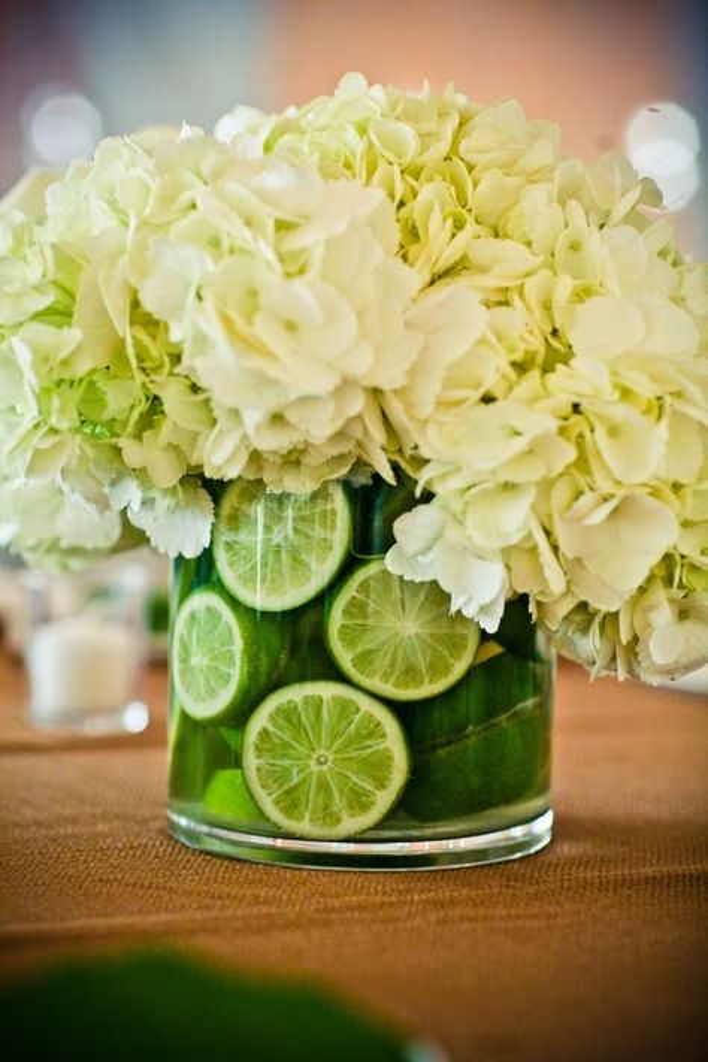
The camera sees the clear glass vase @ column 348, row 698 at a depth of 22.9 inches.
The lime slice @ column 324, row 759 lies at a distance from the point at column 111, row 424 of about 4.5 inches.
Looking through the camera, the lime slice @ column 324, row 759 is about 23.1 inches away.
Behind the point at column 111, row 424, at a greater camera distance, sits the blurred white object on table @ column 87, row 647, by 13.8 inches.
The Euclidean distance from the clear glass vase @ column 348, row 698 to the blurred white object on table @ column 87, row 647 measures 14.9 inches.
